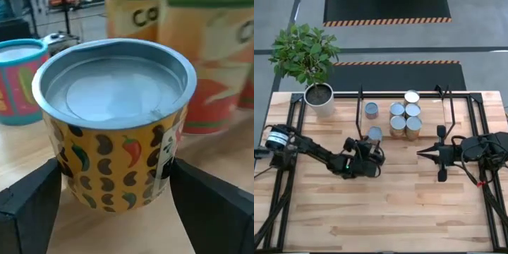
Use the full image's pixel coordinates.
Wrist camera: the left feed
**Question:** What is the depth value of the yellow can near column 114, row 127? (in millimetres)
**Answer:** 70

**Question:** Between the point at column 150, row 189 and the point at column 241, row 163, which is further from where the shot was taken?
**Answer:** point at column 241, row 163

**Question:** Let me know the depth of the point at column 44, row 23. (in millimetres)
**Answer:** 3627

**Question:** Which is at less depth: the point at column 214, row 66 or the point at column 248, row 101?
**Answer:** point at column 214, row 66

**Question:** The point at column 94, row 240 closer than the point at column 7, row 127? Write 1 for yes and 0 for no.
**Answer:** 1

